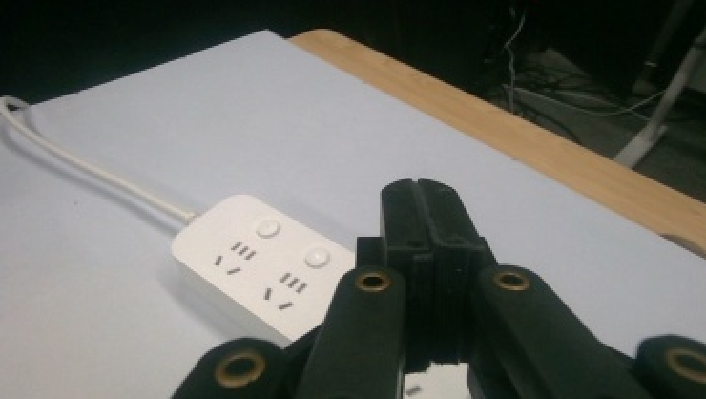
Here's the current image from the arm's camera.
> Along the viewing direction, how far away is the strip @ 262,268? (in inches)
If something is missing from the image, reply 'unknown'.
10 inches
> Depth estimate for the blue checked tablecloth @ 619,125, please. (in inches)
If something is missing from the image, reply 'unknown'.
unknown
